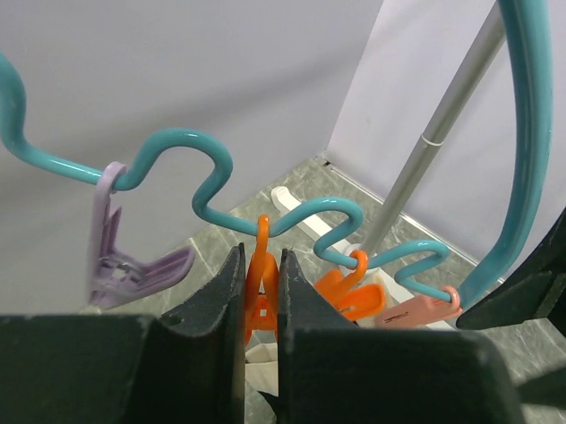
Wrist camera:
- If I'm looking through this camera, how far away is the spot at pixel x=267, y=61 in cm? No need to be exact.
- It's about 43 cm away.
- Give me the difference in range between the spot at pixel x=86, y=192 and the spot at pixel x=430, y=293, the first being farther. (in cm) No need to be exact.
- Looks like 11 cm.
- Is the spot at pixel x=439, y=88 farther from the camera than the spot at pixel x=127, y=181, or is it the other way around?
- The spot at pixel x=439, y=88, it's more distant.
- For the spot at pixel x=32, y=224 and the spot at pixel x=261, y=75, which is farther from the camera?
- Farther: the spot at pixel x=261, y=75
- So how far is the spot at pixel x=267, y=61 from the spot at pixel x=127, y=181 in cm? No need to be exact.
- Estimated: 35 cm.
